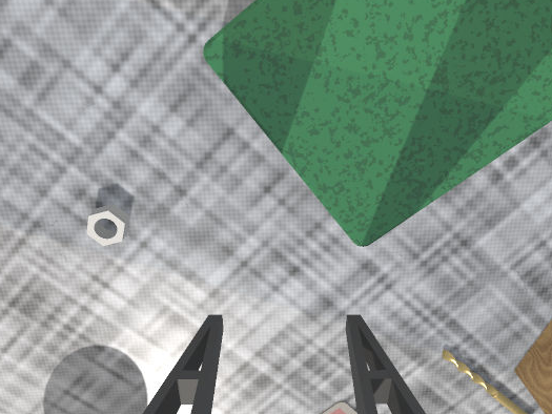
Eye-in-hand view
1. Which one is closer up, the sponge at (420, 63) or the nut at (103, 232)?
The sponge.
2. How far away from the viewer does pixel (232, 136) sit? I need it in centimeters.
Around 15.9 cm.
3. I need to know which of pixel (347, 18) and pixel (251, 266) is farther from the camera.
Pixel (251, 266).
